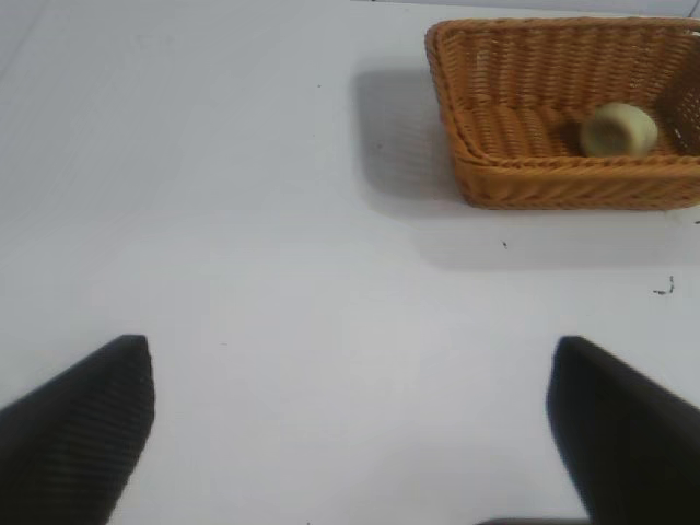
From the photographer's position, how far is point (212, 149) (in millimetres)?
482

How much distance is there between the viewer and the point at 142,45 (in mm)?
562

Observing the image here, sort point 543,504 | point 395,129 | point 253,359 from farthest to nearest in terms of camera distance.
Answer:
1. point 395,129
2. point 253,359
3. point 543,504

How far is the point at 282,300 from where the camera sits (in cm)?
39.6

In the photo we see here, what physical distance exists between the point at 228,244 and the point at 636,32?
1.256 ft

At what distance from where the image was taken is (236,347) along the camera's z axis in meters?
0.374

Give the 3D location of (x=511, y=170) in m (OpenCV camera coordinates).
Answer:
(0.104, -0.053, 0.383)

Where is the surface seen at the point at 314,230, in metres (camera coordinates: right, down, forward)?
(-0.033, -0.014, 0.434)

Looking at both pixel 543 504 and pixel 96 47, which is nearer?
pixel 543 504

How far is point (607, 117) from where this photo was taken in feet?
1.495

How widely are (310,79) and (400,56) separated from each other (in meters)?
0.098

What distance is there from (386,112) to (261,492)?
0.340m

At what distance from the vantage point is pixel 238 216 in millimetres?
440

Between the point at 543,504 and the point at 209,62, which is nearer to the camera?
the point at 543,504

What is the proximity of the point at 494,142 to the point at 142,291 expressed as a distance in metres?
0.311

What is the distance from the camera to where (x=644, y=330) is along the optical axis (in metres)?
0.391

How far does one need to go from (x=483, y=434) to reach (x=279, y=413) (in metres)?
0.125

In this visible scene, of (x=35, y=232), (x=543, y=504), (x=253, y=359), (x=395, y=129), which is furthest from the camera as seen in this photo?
(x=395, y=129)

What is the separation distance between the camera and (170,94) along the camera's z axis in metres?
0.522

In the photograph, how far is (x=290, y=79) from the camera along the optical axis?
21.35 inches

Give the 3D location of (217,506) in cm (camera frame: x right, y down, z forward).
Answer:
(-7.8, 14.4, 31.7)

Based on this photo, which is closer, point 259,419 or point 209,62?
point 259,419

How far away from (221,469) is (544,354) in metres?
0.216
